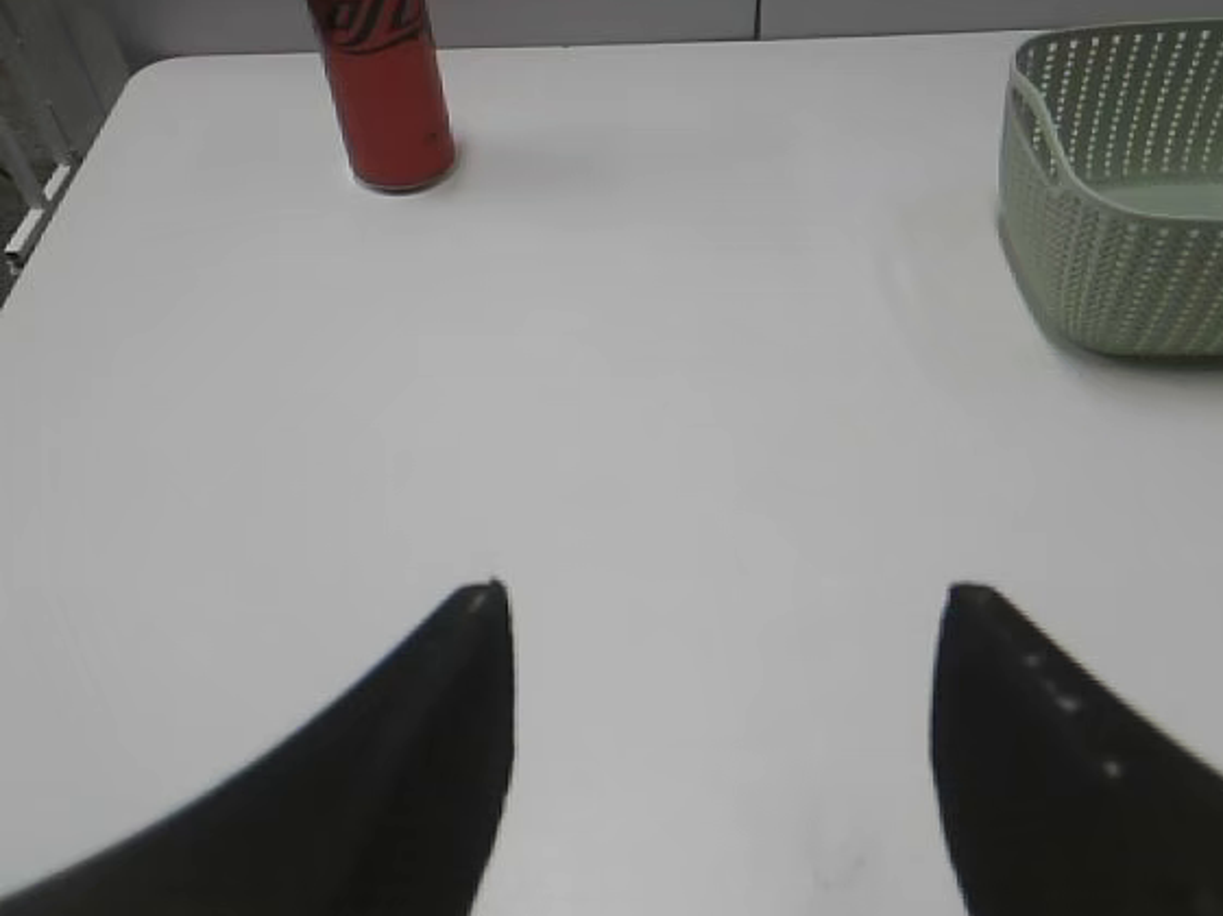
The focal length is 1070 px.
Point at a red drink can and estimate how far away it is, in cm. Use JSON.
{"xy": [371, 38], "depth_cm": 49.7}
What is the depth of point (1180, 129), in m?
0.567
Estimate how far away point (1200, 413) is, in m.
0.453
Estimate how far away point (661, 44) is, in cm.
67.7
